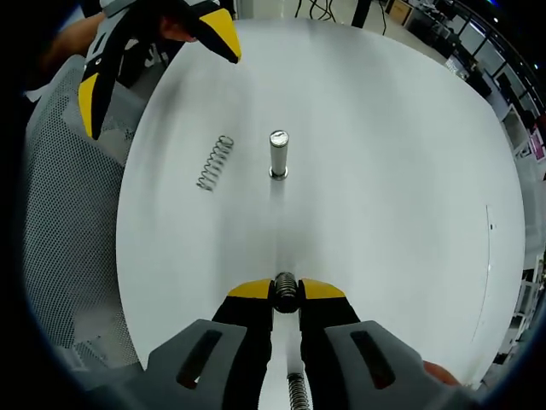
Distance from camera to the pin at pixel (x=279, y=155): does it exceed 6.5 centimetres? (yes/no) Yes.
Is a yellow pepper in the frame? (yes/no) No.
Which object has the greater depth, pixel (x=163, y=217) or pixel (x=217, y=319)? Pixel (x=163, y=217).
